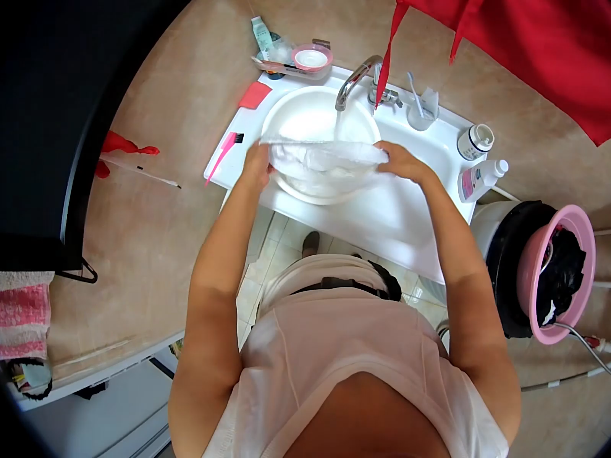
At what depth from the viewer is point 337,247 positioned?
1408 mm

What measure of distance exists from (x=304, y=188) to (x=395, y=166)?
0.984 ft

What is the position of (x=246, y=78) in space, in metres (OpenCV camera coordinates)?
(-0.206, -0.487, 0.635)

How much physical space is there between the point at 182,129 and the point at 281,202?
1.138 ft

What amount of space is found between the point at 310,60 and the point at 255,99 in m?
0.234

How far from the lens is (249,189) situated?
1.390ft

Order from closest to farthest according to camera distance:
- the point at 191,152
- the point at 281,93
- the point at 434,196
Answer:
the point at 434,196 < the point at 191,152 < the point at 281,93

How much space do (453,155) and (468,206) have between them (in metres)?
0.164

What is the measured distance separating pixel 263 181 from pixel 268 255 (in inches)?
39.48

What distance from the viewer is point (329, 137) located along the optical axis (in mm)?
727

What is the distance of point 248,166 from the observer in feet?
1.432

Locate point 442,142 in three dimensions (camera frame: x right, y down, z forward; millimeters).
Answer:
(415, -264, 593)

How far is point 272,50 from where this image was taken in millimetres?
566

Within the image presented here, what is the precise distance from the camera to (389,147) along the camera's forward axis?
0.467m

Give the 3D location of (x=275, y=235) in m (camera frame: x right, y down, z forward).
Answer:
(-0.179, 0.043, 1.421)

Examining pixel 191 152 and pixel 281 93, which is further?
pixel 281 93

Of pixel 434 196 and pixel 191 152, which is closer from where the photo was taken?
pixel 434 196

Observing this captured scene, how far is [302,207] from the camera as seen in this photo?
64.9cm

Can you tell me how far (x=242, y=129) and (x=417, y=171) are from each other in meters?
0.546

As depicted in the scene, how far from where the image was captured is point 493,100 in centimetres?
40.5

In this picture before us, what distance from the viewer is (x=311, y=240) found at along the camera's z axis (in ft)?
4.437

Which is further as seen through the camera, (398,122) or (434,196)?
(398,122)

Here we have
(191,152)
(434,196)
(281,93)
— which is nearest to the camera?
(434,196)
